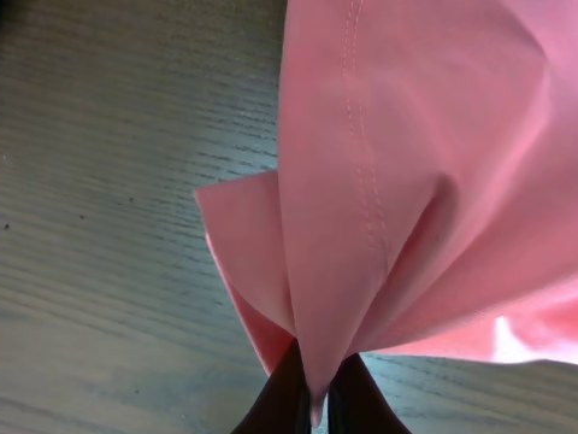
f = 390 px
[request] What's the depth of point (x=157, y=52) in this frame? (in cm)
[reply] The camera is 14.0 centimetres from point (x=157, y=52).
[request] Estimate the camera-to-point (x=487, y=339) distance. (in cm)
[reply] 15.7 centimetres.
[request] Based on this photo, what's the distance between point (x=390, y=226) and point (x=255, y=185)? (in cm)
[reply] Straight line: 5.3 centimetres.
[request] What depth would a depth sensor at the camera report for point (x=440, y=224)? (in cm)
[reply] That's 13.3 centimetres.
